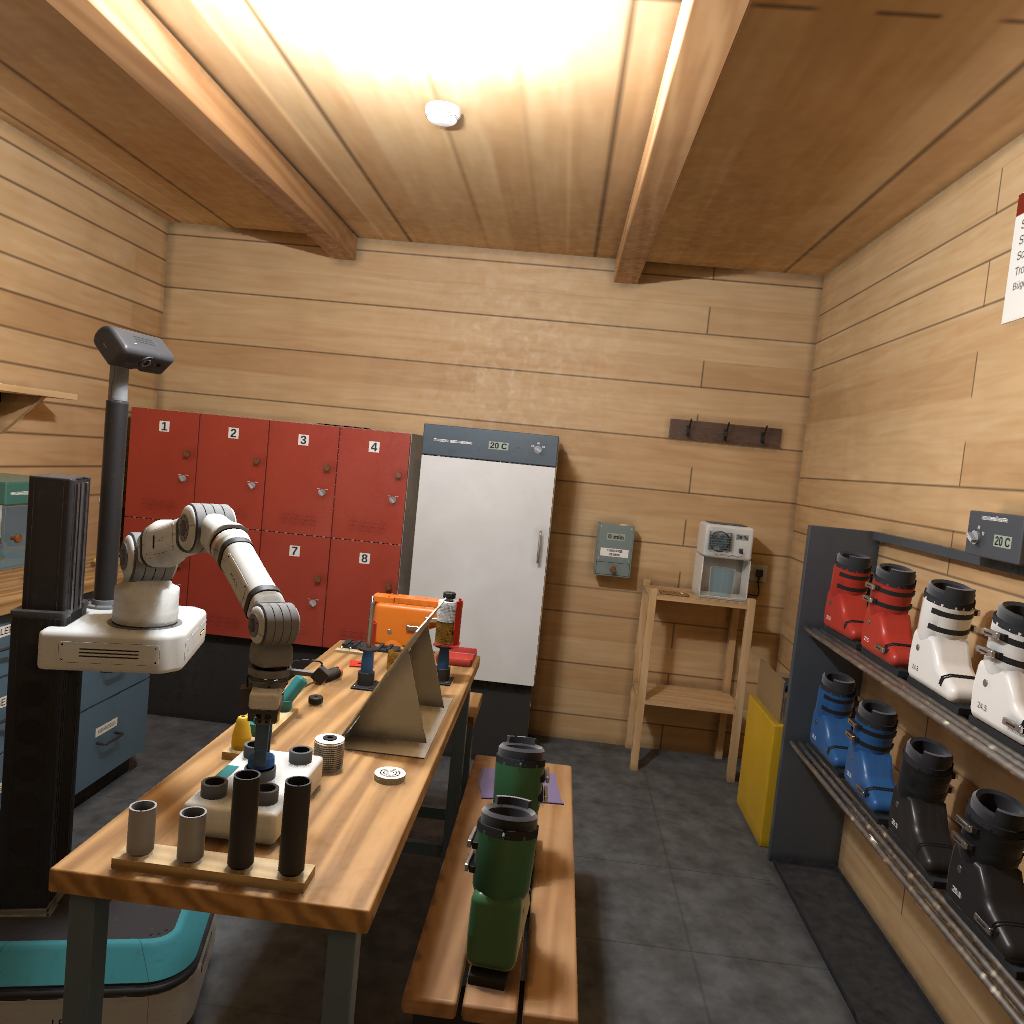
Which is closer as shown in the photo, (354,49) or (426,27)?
(426,27)

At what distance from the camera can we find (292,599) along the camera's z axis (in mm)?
3795

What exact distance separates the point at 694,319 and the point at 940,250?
1.423 metres

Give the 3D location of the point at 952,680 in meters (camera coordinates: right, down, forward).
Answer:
(1.103, 0.422, 1.984)

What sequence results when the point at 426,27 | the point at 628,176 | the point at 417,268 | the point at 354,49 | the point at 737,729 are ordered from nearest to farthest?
the point at 426,27, the point at 354,49, the point at 628,176, the point at 737,729, the point at 417,268

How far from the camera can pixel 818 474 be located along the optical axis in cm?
372.9

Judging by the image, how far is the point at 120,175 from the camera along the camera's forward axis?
3.442 m

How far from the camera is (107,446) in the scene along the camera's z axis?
197.8 cm

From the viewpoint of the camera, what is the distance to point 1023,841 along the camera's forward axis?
5.688ft

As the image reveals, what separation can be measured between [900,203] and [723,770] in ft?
8.710

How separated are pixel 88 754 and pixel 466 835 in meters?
1.631

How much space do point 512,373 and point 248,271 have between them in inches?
58.39

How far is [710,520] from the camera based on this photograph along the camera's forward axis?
406.0 centimetres

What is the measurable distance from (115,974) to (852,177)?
310.2 cm

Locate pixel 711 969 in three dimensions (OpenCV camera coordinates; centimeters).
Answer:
(58.8, 134.7, 233.3)

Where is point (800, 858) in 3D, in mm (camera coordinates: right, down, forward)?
(1103, 1325, 3028)

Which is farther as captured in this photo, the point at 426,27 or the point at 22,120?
the point at 22,120

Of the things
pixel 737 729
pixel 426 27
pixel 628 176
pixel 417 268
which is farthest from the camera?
pixel 417 268

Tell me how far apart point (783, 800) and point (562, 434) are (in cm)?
199.5

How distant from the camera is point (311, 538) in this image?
377.1cm

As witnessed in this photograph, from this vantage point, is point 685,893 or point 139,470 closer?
point 685,893

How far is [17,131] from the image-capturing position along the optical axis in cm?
300.0

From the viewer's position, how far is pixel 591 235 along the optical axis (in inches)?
143.56
